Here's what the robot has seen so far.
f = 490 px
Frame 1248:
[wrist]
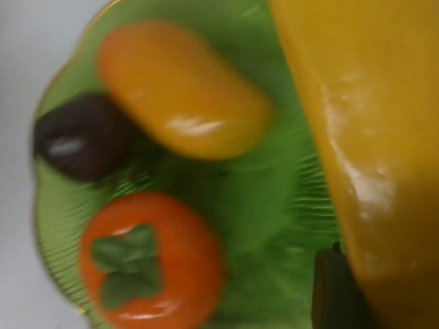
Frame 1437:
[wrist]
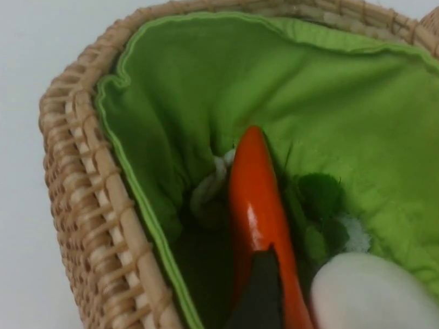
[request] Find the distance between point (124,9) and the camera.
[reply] 45.9 cm
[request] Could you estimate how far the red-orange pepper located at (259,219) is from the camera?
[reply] 22.2 cm
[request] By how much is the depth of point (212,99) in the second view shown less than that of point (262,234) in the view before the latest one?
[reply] 7.5 cm
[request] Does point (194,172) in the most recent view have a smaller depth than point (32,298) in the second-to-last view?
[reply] yes
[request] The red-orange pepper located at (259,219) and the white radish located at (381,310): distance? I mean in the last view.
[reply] 6.3 cm
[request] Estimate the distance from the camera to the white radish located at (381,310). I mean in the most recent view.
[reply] 19.2 cm
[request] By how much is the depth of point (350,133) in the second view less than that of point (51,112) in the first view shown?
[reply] 6.7 cm
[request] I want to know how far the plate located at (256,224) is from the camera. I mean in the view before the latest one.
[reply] 31.0 cm
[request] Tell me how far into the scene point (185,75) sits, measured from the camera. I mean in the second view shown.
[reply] 21.6 cm
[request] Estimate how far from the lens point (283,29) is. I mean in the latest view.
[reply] 21.7 cm
